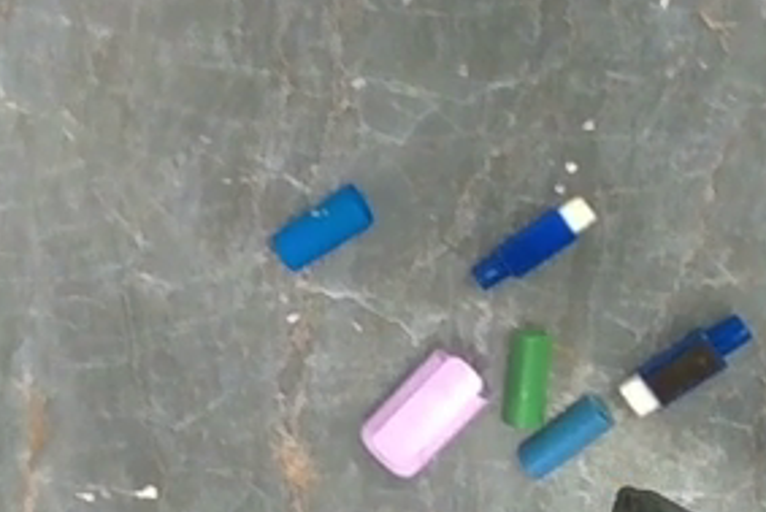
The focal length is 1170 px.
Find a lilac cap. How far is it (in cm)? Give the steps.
Position in the image: (431, 404)
Edges: (378, 460), (472, 366)
Apparent size = sqrt((472 - 378)^2 + (460 - 366)^2) = 133 px
True size ≈ 4.3 cm
Depth = focal length * true size / apparent size = 1170 * 4.3 / 133 = 37.8 cm
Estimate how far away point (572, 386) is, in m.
0.373
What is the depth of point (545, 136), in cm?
36.2
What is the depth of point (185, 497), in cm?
42.0
